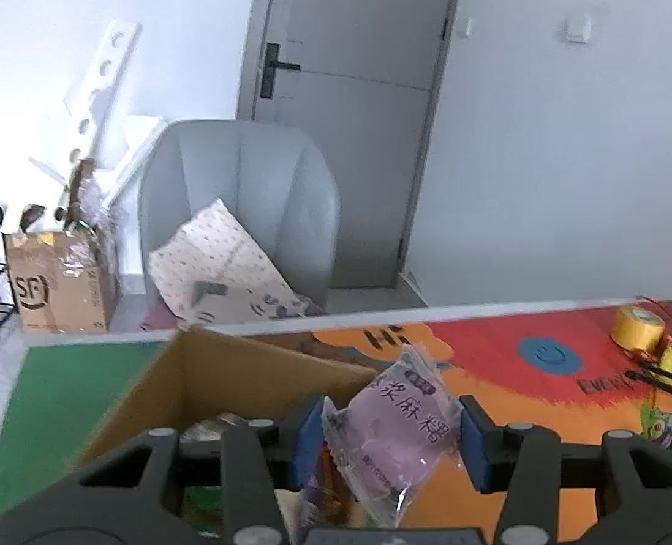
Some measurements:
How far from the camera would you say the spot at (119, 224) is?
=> 1.72 metres
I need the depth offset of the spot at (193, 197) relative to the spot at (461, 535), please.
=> 0.96 metres
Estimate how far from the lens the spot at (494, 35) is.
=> 1.51 metres
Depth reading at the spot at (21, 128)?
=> 1.47 metres
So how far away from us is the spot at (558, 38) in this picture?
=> 1.19 metres
